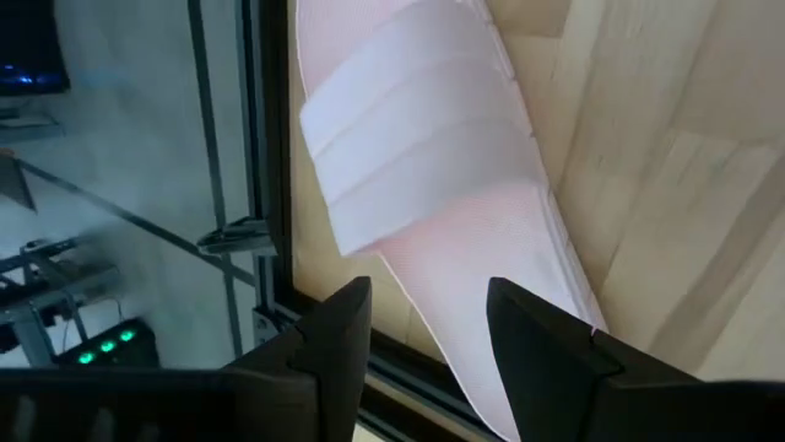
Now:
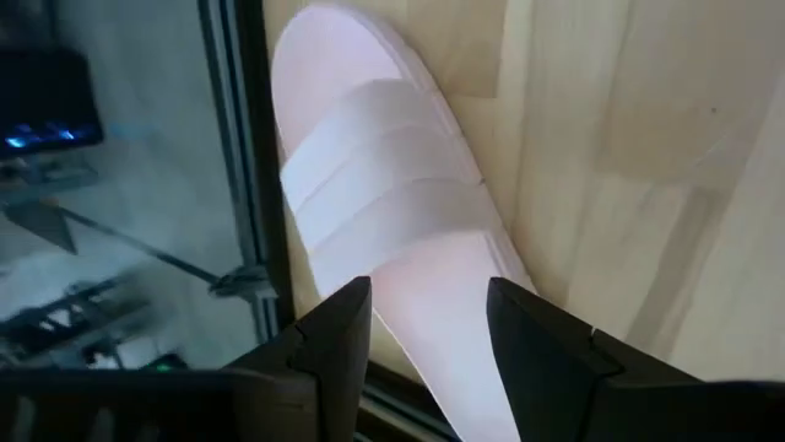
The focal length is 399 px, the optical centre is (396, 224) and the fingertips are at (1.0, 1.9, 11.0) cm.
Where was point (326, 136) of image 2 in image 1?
[359, 69]
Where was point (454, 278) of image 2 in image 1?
[487, 242]
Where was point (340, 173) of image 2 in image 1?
[371, 115]
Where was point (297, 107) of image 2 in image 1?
[324, 36]
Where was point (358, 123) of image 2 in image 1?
[404, 51]
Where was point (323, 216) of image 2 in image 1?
[346, 165]
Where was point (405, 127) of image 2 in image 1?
[460, 59]
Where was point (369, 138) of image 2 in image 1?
[417, 69]
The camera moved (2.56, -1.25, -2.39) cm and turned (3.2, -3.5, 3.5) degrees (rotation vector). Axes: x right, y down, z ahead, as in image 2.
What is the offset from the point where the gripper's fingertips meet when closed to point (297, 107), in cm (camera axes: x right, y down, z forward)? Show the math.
Same point in image 1: (324, 36)
Lens distortion: small
Corrected for the turn = (324, 36) rotated by (-3.2, 3.5, -3.5) degrees = (340, 68)
Parallax in x = 340 − 297 = 43 px
Pixels from centre = 340 − 396 = -56 px
Depth = (focal length × move right − pixels from centre × move ahead) ÷ parallax = (399 × 2.56 − (-56) × (-2.39)) ÷ 43 = (1021.44 − 133.84) ÷ 43 = 887.6 ÷ 43 = 20.6 cm
Right of the camera = (x − centre x) × depth ÷ focal length = (297 − 396) × 20.6 ÷ 399 = -5.1 cm
Down from the camera = (y − centre y) × depth ÷ focal length = (107 − 224) × 20.6 ÷ 399 = -6.0 cm
From the fingertips = (right, down, depth) − fingertips = (-5.1, -6.0, 20.6) − (1.0, 1.9, 11.0) = (-6.1, -7.9, 9.6) cm
Would the fingertips close on that exact spot? no
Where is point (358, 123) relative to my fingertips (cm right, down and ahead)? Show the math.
Same point in image 1: (404, 51)
Lens distortion: small
Corrected for the turn = (404, 51) rotated by (-3.2, 3.5, -3.5) degrees = (418, 76)
Parallax in x = 418 − 358 = 60 px
Pixels from centre = 418 − 396 = 22 px
Depth = (focal length × move right − pixels from centre × move ahead) ÷ parallax = (399 × 2.56 − 22 × (-2.39)) ÷ 60 = (1021.44 − (-52.58)) ÷ 60 = 1074.02 ÷ 60 = 17.9 cm
Right of the camera = (x − centre x) × depth ÷ focal length = (358 − 396) × 17.9 ÷ 399 = -1.7 cm
Down from the camera = (y − centre y) × depth ÷ focal length = (123 − 224) × 17.9 ÷ 399 = -4.5 cm
From the fingertips = (right, down, depth) − fingertips = (-1.7, -4.5, 17.9) − (1.0, 1.9, 11.0) = (-2.7, -6.4, 6.9) cm
Would the fingertips close on that exact spot? no
